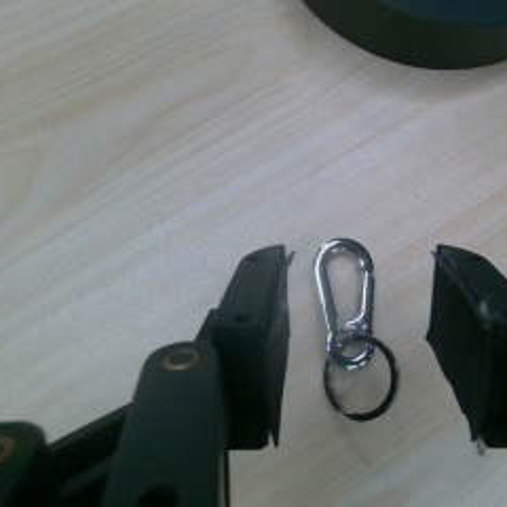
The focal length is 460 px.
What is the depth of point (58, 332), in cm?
16.5
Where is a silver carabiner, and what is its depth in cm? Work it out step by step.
Position in the image: (336, 248)
Edge pixels: (340, 238), (356, 368)
Span in the image = sqrt((356 - 340)^2 + (368 - 238)^2) = 131 px
True span ≈ 4.9 cm
Distance = focal length * true span / span in the image = 460 * 4.9 / 131 = 17.2 cm
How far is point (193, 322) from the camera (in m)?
0.17
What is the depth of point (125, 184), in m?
0.18
